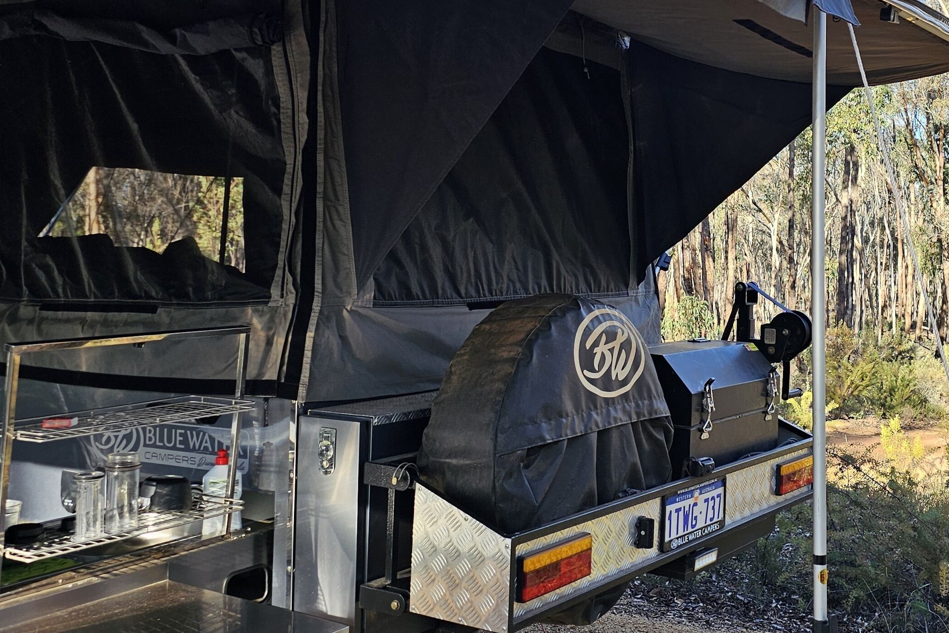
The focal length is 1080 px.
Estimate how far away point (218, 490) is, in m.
2.797
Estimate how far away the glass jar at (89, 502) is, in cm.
265.4
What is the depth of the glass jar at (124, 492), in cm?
273.2
